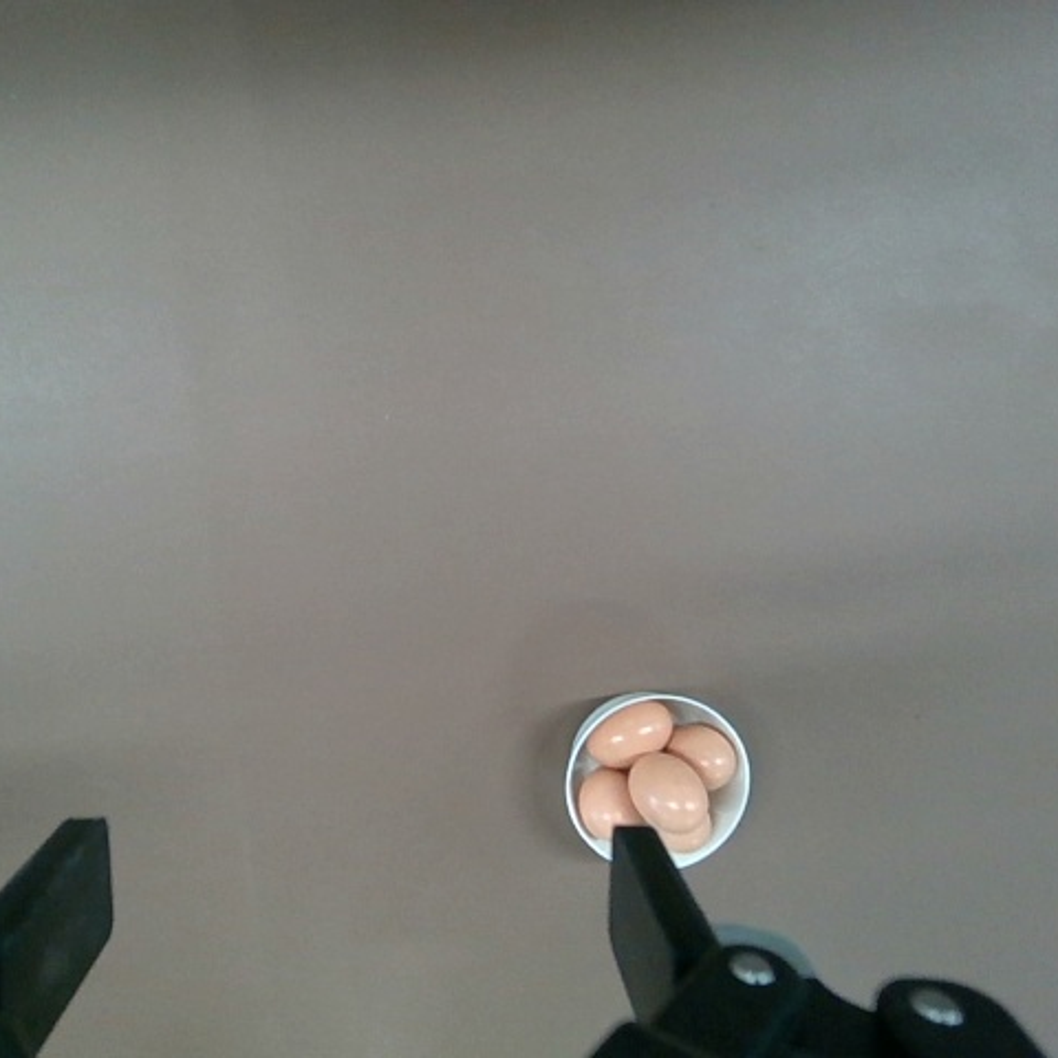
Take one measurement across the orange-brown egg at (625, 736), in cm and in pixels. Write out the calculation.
True span ≈ 5.7 cm
Endpoints: (592, 755), (668, 714)
Span in the image = √((668 - 592)² + (755 - 714)²) = 86 px
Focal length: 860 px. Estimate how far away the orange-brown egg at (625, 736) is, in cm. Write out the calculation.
Depth = focal length · true span / span in the image = 860 · 5.7 / 86 = 57.0 cm
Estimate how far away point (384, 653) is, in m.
0.577
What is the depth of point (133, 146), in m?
0.539
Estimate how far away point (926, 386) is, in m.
0.561
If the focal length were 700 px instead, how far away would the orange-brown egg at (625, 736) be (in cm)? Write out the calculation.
Depth = focal length · true span / span in the image = 700 · 5.7 / 86 = 46.4 cm
